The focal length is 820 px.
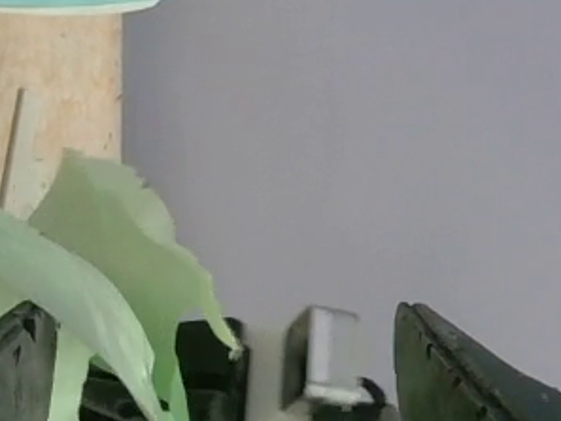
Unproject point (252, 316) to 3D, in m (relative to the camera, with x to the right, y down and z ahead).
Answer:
(-0.039, 0.135, 1.041)

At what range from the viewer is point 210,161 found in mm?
1002

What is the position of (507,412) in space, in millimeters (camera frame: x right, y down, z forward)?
(25, 23, 94)

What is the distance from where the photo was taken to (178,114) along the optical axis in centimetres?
99.4

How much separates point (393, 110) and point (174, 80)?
26.3cm

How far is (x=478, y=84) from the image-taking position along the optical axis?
3.055 feet

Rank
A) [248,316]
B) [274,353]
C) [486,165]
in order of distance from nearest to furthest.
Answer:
[274,353] < [486,165] < [248,316]

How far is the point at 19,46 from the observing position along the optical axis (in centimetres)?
66.7

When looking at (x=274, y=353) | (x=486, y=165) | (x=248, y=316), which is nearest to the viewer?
(x=274, y=353)

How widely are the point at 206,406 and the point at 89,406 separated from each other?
0.053 m

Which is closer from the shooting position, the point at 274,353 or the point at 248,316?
the point at 274,353

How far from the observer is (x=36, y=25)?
695 mm

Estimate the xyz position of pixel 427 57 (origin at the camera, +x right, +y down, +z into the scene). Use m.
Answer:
(0.163, -0.172, 0.935)

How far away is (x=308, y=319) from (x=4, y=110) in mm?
403

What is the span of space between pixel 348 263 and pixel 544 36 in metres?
0.340

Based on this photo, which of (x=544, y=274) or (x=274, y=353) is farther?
(x=544, y=274)

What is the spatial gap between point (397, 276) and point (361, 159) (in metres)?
0.149

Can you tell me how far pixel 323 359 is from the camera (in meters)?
0.348

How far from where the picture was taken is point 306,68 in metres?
0.959

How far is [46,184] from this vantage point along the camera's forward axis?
734 millimetres

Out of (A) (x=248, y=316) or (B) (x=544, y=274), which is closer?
(B) (x=544, y=274)

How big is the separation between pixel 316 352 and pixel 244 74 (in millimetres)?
664

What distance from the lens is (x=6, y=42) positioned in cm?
64.7
